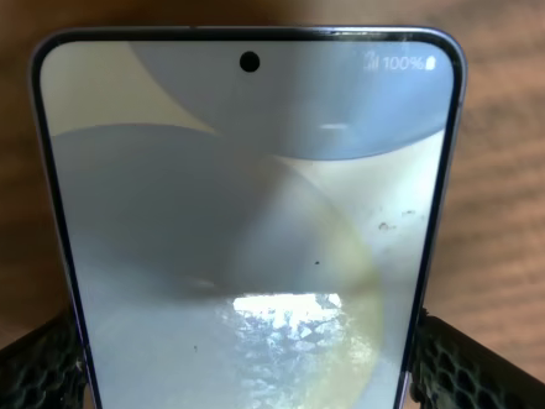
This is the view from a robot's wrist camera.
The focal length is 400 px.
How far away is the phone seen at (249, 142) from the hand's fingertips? I estimate 0.049m.
